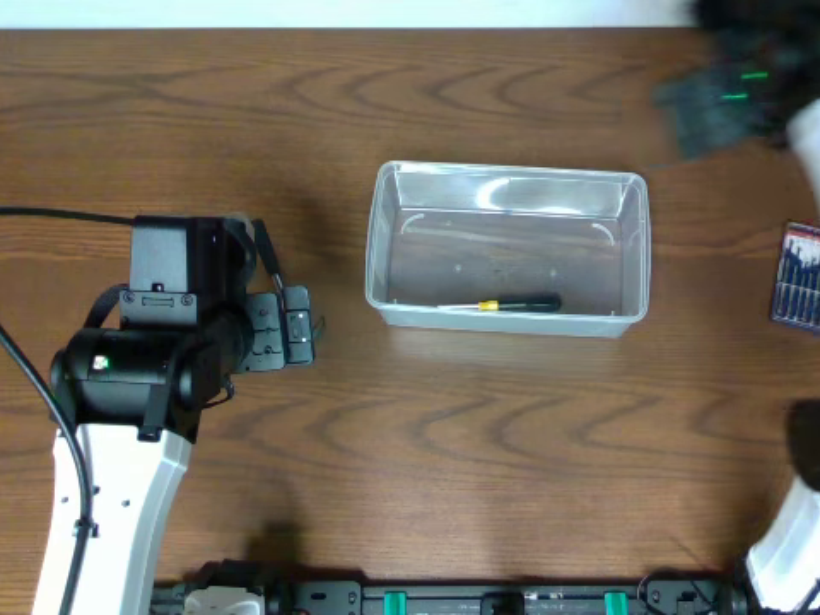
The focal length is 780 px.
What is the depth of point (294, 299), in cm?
65.4
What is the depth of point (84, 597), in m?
0.406
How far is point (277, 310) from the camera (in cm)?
62.8
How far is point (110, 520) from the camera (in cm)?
42.1
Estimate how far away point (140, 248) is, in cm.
49.8
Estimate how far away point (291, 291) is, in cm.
65.3
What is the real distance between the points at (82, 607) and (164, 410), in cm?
10.8
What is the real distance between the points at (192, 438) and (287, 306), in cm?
19.2
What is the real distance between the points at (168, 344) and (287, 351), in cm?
19.8
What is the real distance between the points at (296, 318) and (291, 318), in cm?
0.4
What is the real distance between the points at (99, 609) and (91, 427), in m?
0.097
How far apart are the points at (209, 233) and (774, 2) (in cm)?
40.5
